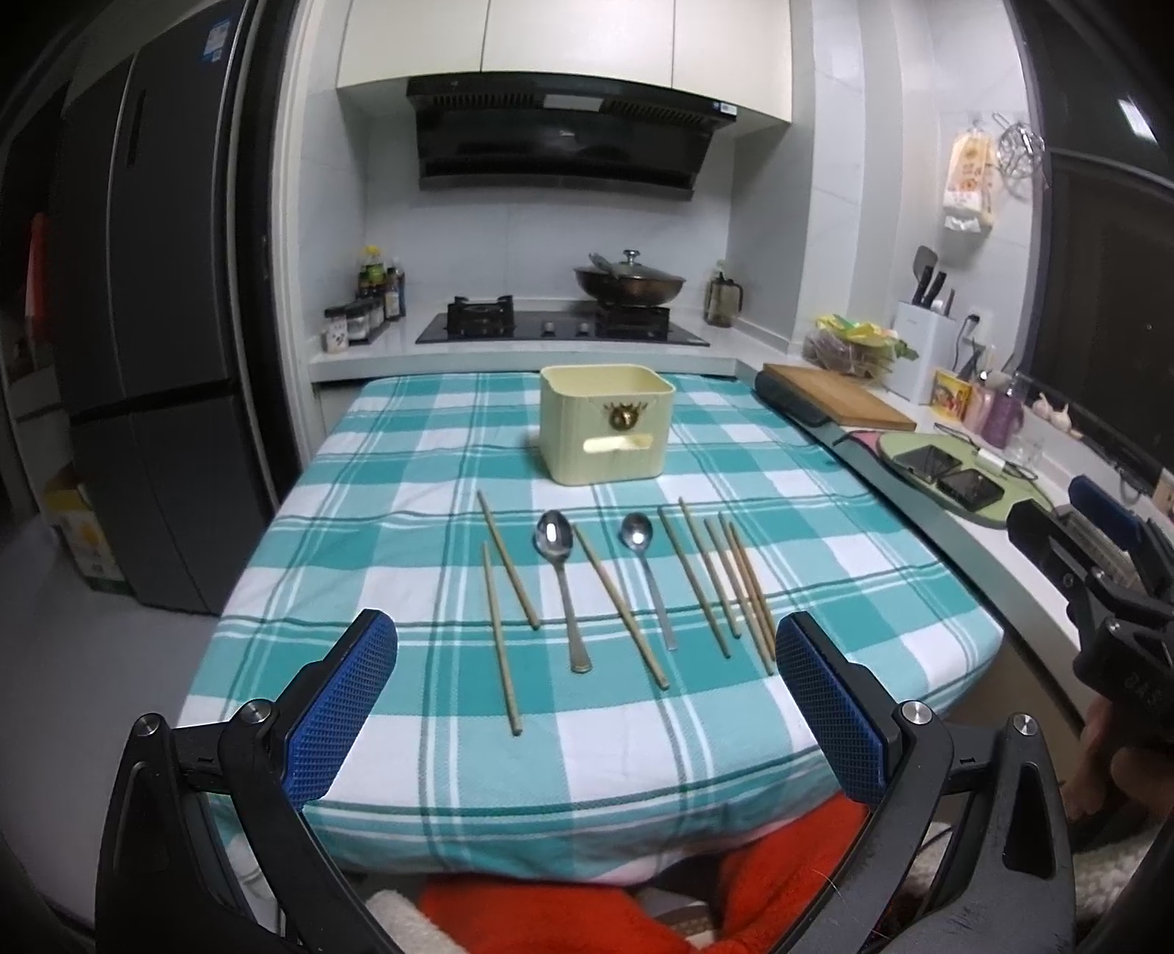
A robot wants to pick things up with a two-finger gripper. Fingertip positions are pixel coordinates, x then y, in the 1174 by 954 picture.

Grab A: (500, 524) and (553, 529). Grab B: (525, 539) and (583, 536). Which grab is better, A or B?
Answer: B

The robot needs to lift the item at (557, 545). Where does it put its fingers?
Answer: [[527, 539], [581, 539]]

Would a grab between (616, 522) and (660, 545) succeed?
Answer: Yes

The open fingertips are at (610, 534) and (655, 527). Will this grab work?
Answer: Yes

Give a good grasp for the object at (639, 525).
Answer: [[612, 531], [660, 539]]

